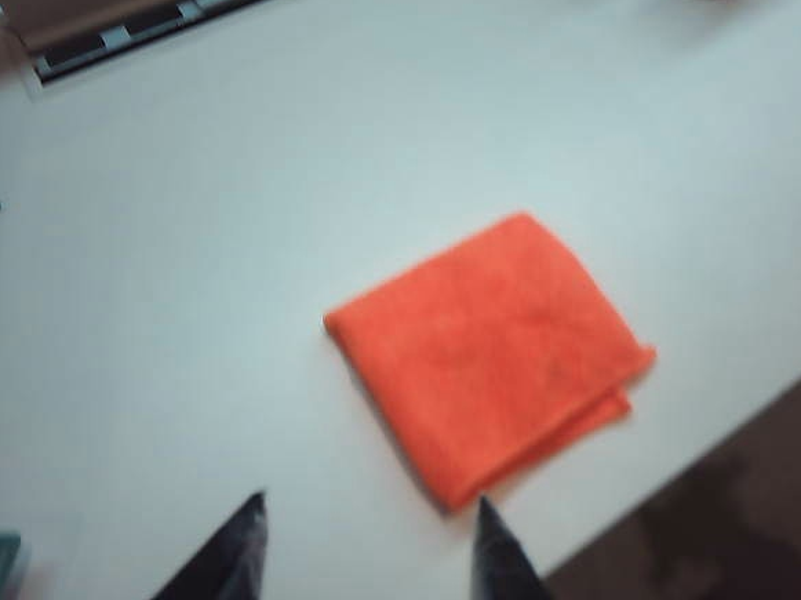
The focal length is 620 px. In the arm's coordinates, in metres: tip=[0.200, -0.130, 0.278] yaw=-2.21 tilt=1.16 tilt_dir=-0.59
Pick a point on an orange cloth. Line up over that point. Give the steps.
Orange cloth: pixel (494, 353)
Spot straight below the gripper: below the picture
Error right in the picture ≈ 0.024 m
Error up in the picture ≈ 0.161 m
Picture right, in the arm's axes = (cos(yaw), sin(yaw)) = (cos(-2.21), sin(-2.21)) = (-0.597, -0.803)
Picture up, in the arm's axes = (-sin(yaw), cos(yaw)) = (0.803, -0.597)
Move = error right × picture right + error up × picture up = 0.024 × (-0.597, -0.803) + 0.161 × (0.803, -0.597) = (0.115, -0.115) m
Goal = tip + move = (0.200, -0.130) + (0.115, -0.115) = (0.315, -0.245) m
Length of the move = √(0.115² + (-0.115)²) = 0.163 m
Lined up before the move (within 0.02 m)? 0.163 ≥ 0.02, so no
